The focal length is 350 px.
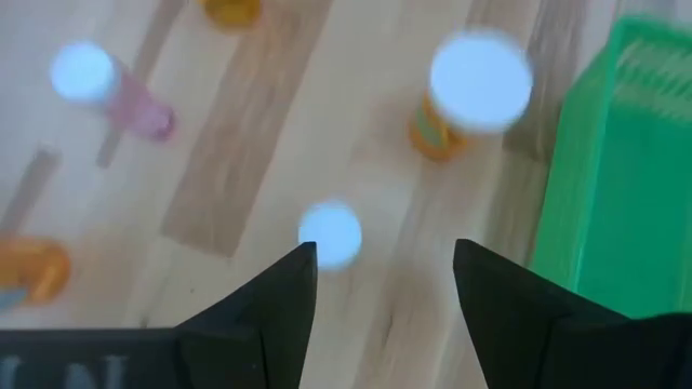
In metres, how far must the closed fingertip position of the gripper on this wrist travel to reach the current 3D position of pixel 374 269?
0.089

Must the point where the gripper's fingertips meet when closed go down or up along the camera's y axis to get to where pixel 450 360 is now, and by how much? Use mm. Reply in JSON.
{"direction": "down", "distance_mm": 70}

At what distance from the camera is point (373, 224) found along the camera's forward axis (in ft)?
0.653

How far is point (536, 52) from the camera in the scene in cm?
21.7

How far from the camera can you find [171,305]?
0.191 metres

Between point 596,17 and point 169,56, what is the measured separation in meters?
0.270

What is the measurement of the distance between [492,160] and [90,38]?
0.257 metres

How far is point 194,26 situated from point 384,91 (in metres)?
0.125

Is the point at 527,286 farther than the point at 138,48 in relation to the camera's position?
No

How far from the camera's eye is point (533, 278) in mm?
78

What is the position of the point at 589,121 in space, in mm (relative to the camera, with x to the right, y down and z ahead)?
(114, -37, 165)

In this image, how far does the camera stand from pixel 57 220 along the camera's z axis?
0.196 m

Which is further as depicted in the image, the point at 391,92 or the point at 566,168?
the point at 391,92

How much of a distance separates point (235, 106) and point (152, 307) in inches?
4.84

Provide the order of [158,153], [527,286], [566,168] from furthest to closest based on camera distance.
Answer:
[158,153], [566,168], [527,286]

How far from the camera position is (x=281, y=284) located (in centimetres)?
7.5

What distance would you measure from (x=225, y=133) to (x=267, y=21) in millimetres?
77

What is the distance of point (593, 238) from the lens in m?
0.198

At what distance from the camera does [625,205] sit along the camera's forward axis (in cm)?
20.1

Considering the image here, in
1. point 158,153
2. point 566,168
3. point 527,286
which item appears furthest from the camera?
point 158,153

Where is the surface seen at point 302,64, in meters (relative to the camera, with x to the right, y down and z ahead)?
(-0.030, -0.082, 0.213)

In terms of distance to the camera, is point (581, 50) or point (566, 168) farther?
point (581, 50)

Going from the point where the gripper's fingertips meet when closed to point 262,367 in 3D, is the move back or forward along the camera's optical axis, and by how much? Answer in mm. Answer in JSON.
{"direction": "back", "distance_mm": 47}

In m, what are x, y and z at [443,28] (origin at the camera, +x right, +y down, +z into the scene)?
(0.058, -0.107, 0.218)

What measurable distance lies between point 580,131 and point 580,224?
0.054 metres

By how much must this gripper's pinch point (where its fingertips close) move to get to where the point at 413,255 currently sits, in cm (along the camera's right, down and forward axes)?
(2.5, 1.4, 8.8)

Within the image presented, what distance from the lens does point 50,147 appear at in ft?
0.665
